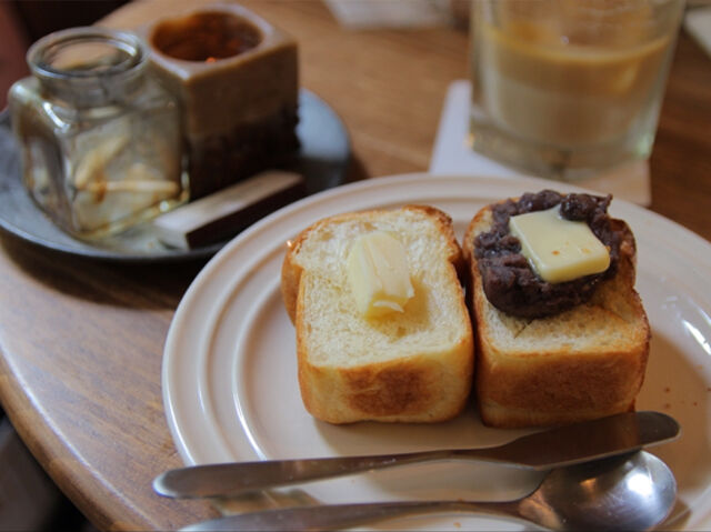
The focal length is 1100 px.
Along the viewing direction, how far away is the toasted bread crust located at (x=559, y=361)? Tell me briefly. About 34.7 cm from the camera.
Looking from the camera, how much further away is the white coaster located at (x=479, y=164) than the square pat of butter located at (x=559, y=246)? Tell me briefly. Around 14.9 cm, I think.
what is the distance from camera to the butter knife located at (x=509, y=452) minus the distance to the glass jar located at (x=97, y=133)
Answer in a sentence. My estimate is -9.6 cm.
